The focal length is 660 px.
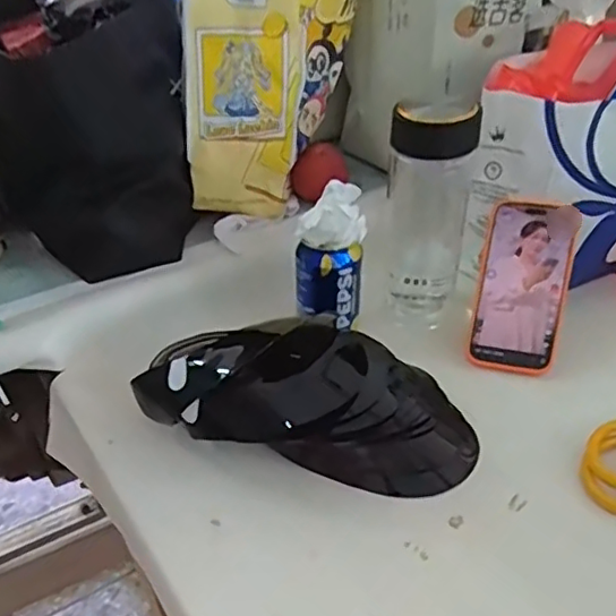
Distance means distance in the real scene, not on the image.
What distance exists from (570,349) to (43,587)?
89.2 cm

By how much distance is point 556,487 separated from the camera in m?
0.534

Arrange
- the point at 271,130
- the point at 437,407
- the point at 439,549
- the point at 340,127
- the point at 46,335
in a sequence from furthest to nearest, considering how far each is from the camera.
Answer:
the point at 340,127 > the point at 271,130 > the point at 46,335 > the point at 437,407 > the point at 439,549

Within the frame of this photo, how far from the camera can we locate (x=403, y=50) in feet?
2.614

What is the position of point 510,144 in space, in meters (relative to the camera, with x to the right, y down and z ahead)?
(0.195, -0.156, 0.681)

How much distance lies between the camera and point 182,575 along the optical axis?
1.539 ft

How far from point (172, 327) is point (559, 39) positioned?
0.480 m

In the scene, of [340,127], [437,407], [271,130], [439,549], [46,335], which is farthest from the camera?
[340,127]

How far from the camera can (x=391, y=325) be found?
2.452 ft

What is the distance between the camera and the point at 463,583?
0.466 metres

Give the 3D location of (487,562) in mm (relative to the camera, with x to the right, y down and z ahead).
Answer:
(134, 190, 481)

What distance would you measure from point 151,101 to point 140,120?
0.96 inches

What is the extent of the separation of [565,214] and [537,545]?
0.330 m

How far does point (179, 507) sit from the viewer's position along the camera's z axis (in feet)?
1.704

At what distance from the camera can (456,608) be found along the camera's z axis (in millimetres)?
451

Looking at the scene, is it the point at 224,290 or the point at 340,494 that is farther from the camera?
the point at 224,290

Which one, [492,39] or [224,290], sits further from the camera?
[492,39]

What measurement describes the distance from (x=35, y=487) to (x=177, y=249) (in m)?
0.936

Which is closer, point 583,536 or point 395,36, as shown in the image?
point 583,536

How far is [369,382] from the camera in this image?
532 mm

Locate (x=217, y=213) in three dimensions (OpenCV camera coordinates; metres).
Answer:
(-0.106, -0.108, 0.779)

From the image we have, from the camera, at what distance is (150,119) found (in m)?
0.703

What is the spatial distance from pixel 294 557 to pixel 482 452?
189 mm
